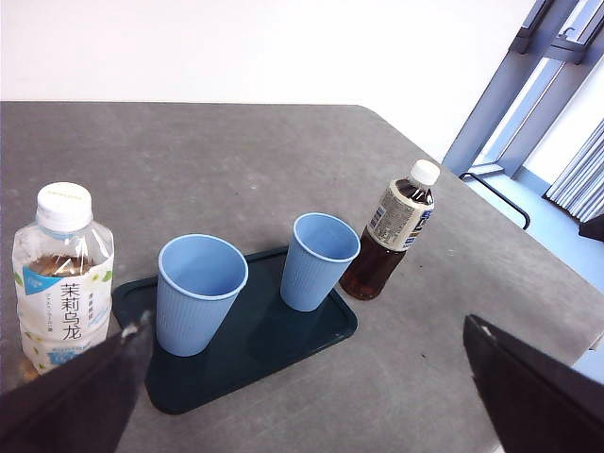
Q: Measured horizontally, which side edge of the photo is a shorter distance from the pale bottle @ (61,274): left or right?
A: Left
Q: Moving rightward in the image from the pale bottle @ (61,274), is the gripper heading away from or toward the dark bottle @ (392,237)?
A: Toward
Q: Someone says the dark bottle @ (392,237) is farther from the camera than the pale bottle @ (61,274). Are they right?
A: Yes
